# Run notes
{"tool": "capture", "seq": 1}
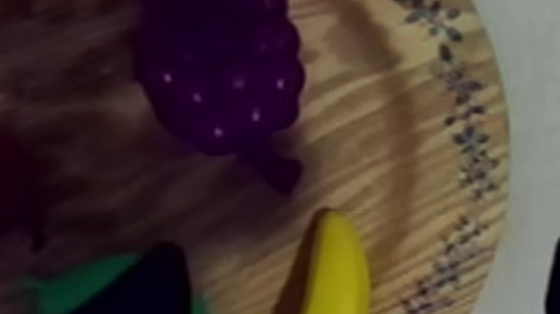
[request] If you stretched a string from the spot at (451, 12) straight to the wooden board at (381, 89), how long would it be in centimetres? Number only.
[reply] 5.4
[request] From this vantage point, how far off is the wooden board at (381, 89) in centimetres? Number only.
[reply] 31.5
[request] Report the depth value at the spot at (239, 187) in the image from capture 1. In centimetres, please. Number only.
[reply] 31.1
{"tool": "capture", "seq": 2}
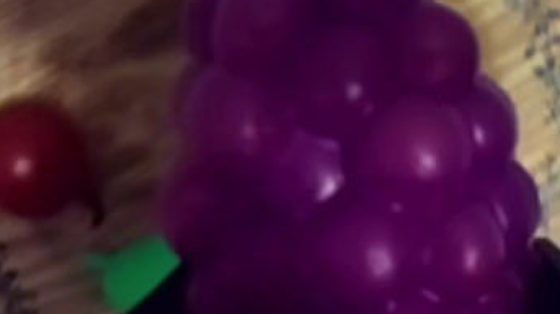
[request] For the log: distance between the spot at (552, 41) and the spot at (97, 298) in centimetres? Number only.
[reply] 25.3
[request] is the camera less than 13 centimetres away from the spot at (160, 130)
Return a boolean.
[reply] False
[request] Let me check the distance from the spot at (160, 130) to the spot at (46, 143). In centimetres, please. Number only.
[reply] 5.4
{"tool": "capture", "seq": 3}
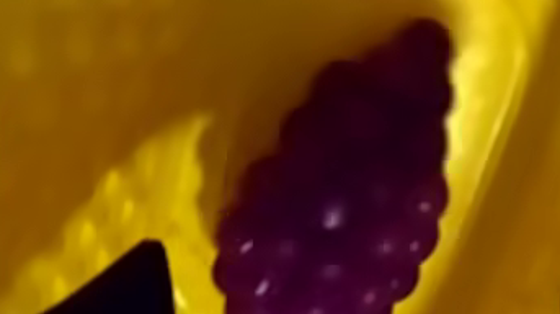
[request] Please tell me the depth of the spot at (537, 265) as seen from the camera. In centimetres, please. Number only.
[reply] 21.5
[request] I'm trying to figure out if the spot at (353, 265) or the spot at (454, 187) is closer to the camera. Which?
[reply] spot at (353, 265)
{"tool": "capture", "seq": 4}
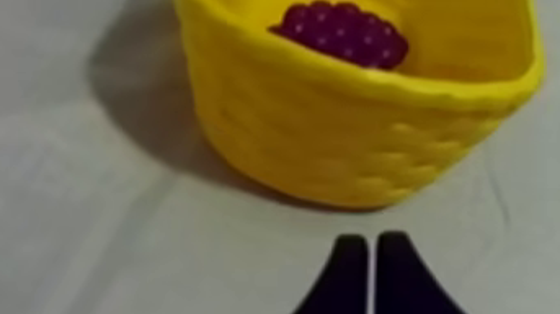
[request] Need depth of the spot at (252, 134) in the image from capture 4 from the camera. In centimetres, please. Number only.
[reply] 31.4
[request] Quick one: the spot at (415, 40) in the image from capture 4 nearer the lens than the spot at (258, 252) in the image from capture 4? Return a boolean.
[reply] False
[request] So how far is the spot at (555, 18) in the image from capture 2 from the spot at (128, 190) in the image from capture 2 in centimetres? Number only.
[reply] 21.8
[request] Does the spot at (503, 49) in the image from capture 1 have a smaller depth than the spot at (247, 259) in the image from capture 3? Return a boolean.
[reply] False
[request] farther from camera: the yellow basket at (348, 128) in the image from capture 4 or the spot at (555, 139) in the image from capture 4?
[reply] spot at (555, 139) in the image from capture 4
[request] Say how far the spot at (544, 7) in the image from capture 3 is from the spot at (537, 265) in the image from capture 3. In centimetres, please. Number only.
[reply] 9.3
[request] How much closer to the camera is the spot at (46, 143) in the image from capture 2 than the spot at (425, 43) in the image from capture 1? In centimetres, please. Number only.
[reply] 5.3
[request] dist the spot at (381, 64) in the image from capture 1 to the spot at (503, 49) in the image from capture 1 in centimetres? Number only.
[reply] 7.3
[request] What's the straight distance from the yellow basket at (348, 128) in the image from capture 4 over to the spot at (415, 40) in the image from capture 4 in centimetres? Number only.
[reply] 19.9
